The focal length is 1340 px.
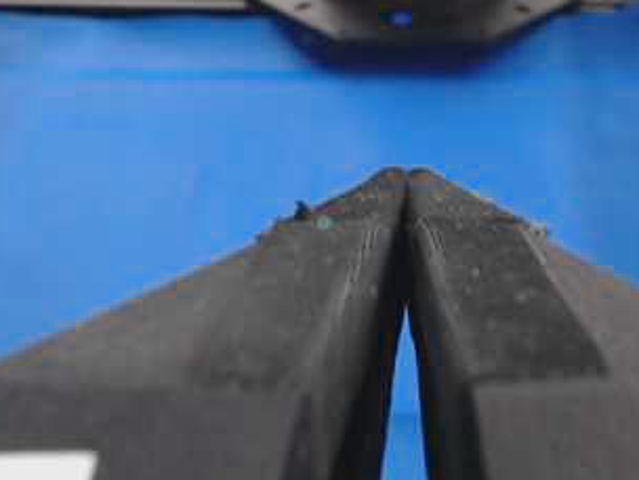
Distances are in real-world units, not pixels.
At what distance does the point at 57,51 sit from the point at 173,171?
14.0 centimetres

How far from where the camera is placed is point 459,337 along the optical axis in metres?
0.11

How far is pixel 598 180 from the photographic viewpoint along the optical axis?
66.7 centimetres

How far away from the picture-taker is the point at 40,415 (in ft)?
0.30

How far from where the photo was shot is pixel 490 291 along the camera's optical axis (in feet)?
0.38

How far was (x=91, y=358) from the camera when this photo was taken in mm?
98

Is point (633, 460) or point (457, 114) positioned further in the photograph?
point (457, 114)

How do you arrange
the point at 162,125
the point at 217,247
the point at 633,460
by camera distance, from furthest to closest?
the point at 162,125 > the point at 217,247 > the point at 633,460

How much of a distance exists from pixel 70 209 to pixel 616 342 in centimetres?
57.7

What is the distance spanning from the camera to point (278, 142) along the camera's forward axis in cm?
69.9

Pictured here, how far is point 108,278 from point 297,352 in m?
0.52

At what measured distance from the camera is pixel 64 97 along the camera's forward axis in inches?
29.02

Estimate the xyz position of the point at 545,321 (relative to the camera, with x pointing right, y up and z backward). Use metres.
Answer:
(0.018, -0.006, -0.106)

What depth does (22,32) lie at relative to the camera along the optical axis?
0.79 meters

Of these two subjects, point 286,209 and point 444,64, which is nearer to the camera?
point 286,209

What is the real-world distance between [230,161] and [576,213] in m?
0.18

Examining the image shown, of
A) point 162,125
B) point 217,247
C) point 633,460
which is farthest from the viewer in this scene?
point 162,125

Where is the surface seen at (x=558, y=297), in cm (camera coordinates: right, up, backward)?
(2.0, -0.5, -11.1)

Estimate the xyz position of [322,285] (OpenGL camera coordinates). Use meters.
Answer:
(0.000, -0.004, -0.118)

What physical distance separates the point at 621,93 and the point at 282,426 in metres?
0.67

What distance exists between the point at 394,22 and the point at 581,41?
0.357 feet

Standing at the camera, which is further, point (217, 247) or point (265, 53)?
point (265, 53)

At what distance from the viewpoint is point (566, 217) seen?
2.114 ft
